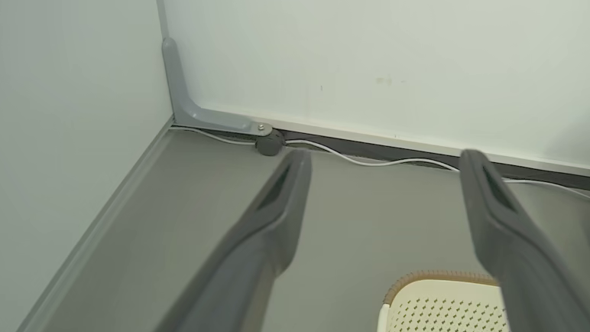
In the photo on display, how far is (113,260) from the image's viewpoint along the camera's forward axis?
59.9 centimetres

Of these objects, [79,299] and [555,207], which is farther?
[555,207]

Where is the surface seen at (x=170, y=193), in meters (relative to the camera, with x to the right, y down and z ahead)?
(-0.208, 0.045, 0.702)

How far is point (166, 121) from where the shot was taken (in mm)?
825

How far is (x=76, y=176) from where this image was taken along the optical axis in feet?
2.04

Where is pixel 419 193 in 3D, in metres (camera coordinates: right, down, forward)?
(0.263, 0.061, 0.770)

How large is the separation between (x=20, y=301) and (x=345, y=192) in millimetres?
510

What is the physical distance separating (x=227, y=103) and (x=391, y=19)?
378mm

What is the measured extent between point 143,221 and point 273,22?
0.40 metres

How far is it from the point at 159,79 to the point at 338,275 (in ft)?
1.63

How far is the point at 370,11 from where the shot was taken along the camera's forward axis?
0.63 meters

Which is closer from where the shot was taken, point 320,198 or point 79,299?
point 79,299

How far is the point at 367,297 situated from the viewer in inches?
23.27

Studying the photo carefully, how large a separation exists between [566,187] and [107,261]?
92.3cm

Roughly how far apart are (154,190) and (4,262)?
0.23 meters

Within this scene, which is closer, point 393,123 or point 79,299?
point 79,299

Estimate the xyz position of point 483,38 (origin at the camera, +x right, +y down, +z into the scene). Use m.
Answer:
(0.338, -0.231, 0.616)

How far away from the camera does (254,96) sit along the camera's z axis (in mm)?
790

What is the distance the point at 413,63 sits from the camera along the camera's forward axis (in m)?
0.68

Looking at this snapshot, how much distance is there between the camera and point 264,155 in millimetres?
819

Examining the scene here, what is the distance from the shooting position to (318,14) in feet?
2.13
